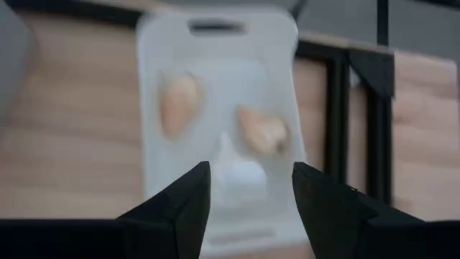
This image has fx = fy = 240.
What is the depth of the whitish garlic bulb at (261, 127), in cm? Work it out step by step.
True span ≈ 3.9 cm
Endpoints: (254, 150), (266, 115)
Span in pixels = √((266 - 254)² + (150 - 115)²) = 37 px
Depth = focal length · true span / span in pixels = 240 · 3.9 / 37 = 25.3 cm
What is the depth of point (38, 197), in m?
0.232
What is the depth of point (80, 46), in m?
0.264
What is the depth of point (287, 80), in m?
0.279
